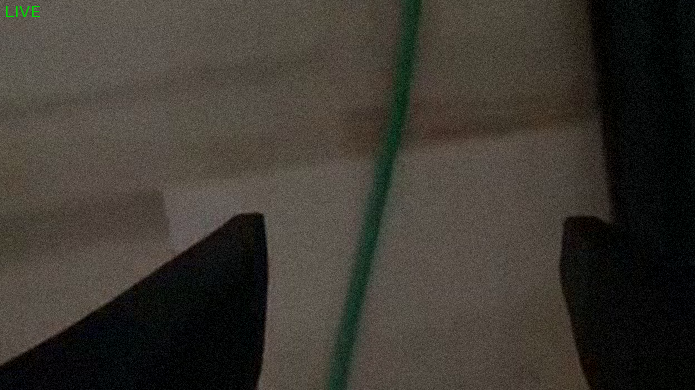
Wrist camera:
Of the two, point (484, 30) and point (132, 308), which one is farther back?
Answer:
point (484, 30)
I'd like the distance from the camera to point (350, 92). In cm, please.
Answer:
~18.7 centimeters
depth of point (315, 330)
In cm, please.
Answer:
~20.4 centimeters
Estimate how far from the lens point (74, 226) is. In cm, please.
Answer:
~19.7 centimeters
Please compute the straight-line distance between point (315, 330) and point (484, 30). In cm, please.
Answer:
~9.3 centimeters
